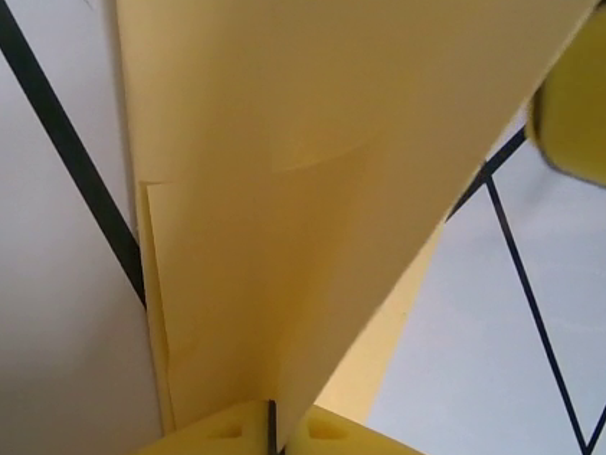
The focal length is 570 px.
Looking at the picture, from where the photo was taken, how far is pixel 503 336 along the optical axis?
0.157 metres

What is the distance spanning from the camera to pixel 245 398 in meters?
0.098

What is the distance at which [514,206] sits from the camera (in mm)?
166

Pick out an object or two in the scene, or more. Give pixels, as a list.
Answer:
- paper [357, 91]

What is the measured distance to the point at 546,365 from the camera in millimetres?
172

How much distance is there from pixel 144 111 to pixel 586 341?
0.166m

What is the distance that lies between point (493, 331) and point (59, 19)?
12.7 centimetres

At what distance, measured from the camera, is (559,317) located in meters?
0.180

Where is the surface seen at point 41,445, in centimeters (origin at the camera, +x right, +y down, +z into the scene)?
(-3.5, 3.0, 7.5)

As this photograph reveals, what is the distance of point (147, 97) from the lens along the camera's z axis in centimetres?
8.9

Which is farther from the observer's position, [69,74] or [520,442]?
[520,442]

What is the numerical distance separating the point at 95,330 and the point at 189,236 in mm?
22

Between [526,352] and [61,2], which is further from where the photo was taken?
[526,352]

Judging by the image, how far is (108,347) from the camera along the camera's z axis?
82mm

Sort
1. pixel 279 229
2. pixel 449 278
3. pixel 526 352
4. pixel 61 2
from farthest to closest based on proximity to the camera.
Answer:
pixel 526 352
pixel 449 278
pixel 279 229
pixel 61 2

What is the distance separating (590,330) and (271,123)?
5.68 inches

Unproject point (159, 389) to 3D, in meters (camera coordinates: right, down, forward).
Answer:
(-0.022, 0.025, 0.087)

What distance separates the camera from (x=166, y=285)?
90 mm
